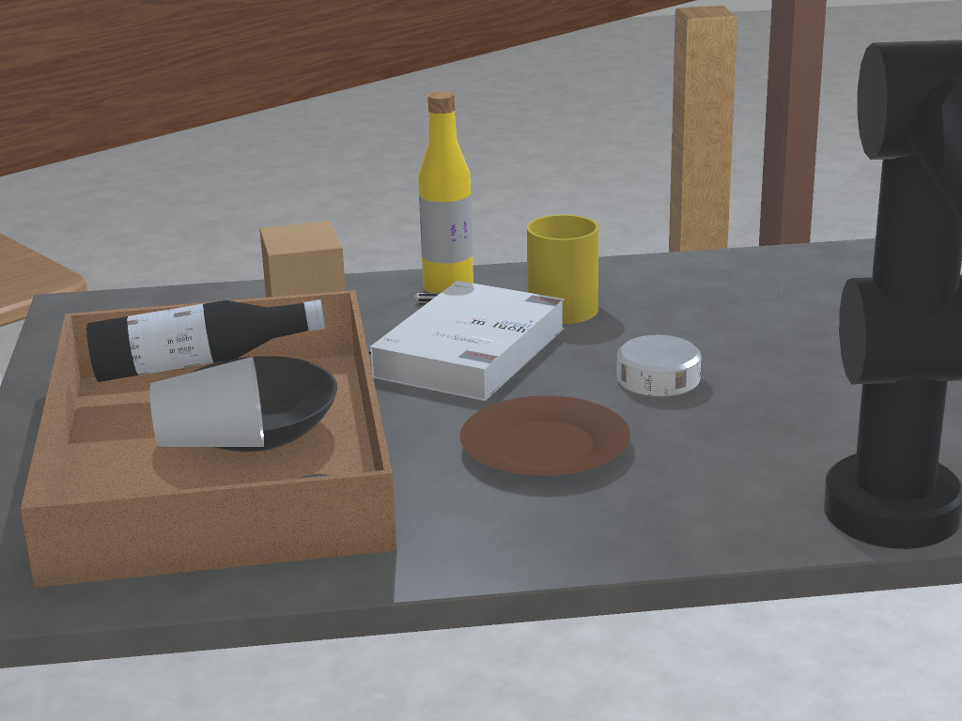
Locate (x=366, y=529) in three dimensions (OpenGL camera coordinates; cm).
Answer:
(-9.6, -14.2, -131.0)

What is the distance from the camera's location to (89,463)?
146.9 centimetres

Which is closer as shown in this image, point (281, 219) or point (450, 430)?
point (450, 430)

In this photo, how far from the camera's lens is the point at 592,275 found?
5.679 feet

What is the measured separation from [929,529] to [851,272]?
0.61 m

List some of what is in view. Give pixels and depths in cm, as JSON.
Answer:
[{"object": "bottle", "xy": [444, 202], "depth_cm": 177.3}, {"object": "cup", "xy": [209, 407], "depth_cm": 135.7}]

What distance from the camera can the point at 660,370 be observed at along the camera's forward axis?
155.2 centimetres

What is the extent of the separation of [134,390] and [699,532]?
0.62 metres

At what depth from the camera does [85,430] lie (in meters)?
1.53

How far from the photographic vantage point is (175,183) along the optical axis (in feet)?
14.34

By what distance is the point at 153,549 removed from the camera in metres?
1.29

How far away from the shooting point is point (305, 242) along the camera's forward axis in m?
1.71

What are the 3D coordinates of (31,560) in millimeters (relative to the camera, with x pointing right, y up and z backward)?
(-367, -164, -1275)

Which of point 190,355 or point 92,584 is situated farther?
point 190,355

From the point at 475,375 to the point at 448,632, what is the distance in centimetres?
91.8

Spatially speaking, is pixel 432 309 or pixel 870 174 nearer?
pixel 432 309

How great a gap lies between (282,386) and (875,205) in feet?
9.24

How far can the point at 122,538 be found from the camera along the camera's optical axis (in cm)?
127.8
